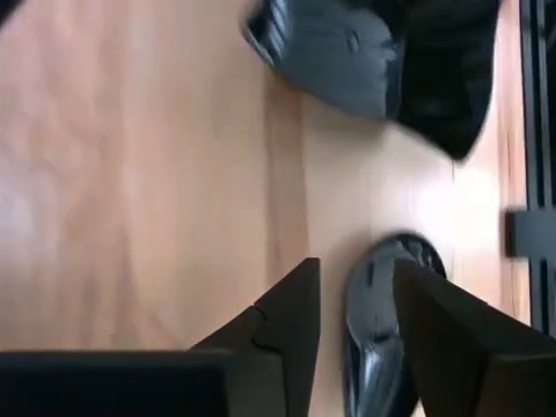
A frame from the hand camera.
<question>To reach the black frame rail located at (538, 138), does the gripper need to move down or up in the image?</question>
<answer>up</answer>
<question>The small black plate located at (373, 324) stays put; if you carried the black frame rail located at (538, 138) there, would you move it right or left across the image?</question>
<answer>left</answer>
<question>In the picture, does the path from the black frame rail located at (538, 138) to the small black plate located at (373, 324) go down or up?</question>
<answer>down</answer>
